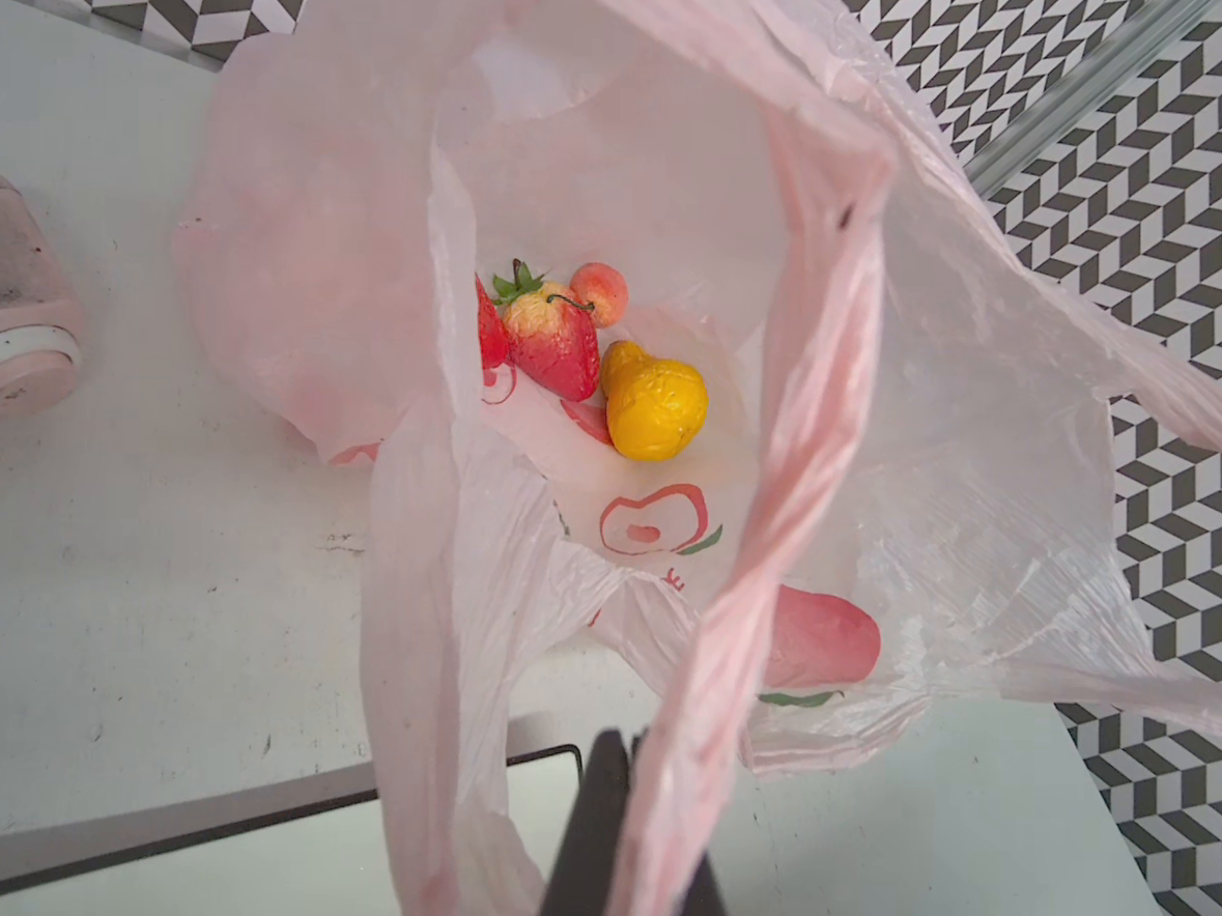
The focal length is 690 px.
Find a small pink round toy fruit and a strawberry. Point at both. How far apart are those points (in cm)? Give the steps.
Small pink round toy fruit: pixel (595, 283), depth ≈ 43.3 cm
Strawberry: pixel (553, 340), depth ≈ 41.7 cm
Difference in the image plane ≈ 4.2 cm
Depth difference = 43.3 - 41.7 = 1.6 cm
Straight-line distance = sqrt(difference in the image plane^2 + depth difference^2) = sqrt(4.2^2 + 1.6^2) = 4.5 cm
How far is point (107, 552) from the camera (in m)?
0.257
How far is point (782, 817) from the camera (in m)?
0.376
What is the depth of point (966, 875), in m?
0.436
